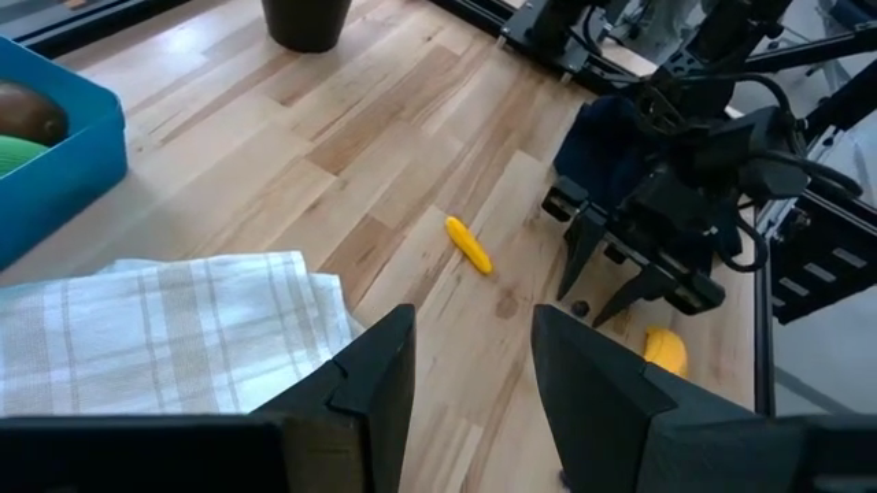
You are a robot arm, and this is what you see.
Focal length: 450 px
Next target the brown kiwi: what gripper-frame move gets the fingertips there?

Left by 309 mm, up by 34 mm and forward by 238 mm

